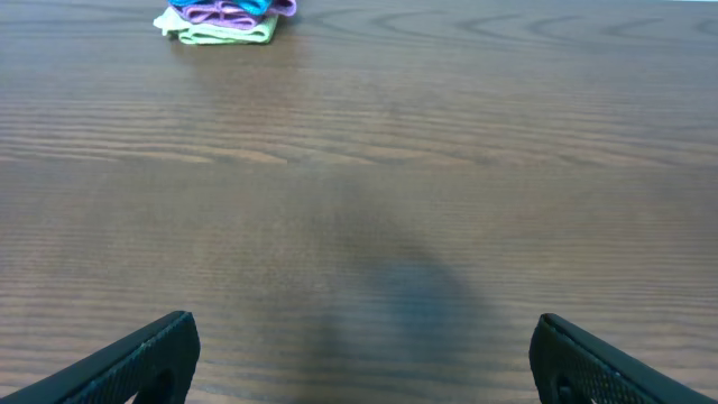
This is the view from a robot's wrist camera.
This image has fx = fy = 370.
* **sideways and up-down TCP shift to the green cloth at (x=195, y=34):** 18.6 cm to the left, then 6.3 cm up
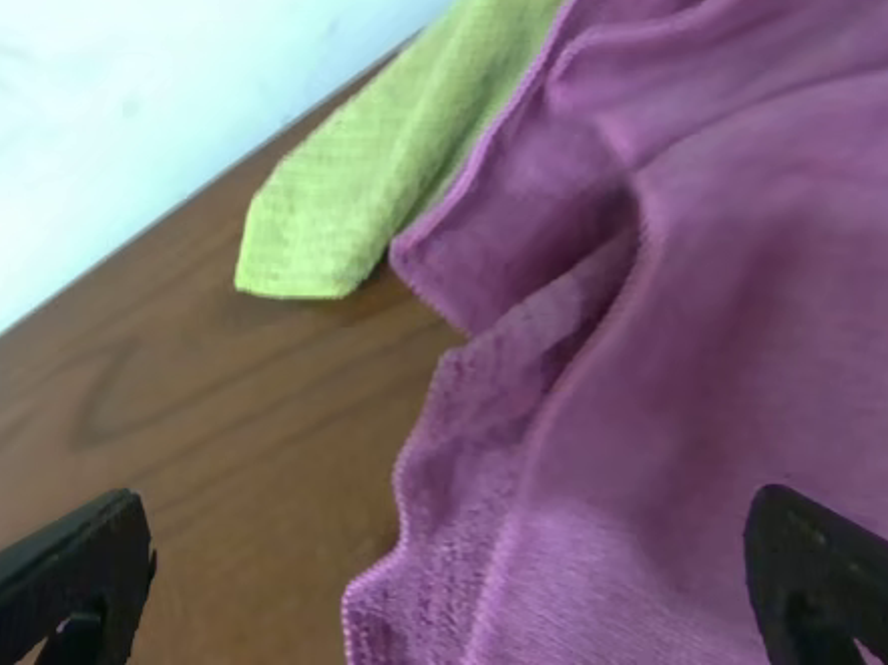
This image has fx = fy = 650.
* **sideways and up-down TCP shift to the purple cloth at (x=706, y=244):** 6.7 cm to the right, then 1.6 cm up
